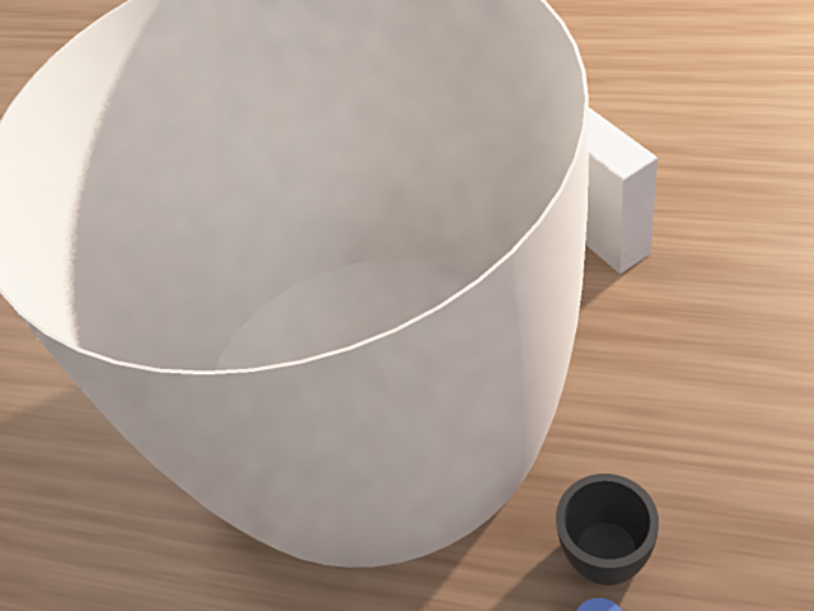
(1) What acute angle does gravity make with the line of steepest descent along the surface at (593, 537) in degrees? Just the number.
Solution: 90
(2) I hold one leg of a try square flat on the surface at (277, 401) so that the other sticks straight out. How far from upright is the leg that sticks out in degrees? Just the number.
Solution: 90
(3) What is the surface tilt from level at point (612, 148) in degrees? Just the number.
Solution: 0
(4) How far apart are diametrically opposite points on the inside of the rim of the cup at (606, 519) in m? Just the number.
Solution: 0.04
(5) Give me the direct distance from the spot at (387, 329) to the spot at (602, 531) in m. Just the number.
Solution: 0.18
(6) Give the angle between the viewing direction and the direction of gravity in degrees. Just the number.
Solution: 39
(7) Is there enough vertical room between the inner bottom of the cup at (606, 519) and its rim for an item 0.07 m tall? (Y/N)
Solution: N
